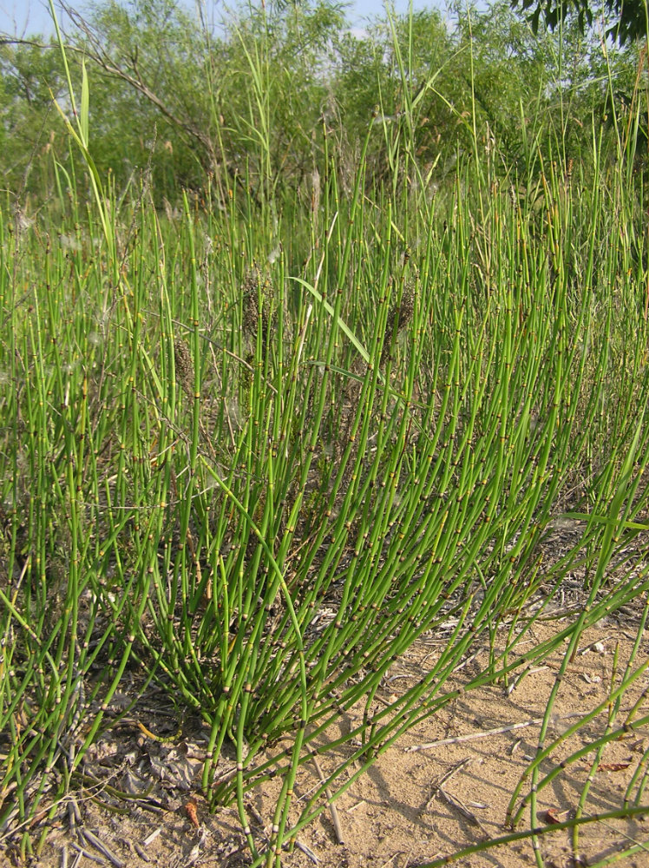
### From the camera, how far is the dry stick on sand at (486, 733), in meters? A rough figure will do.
1.30

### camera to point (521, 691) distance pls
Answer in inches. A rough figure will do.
55

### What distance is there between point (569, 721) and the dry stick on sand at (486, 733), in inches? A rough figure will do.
4

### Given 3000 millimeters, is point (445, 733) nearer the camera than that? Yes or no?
Yes

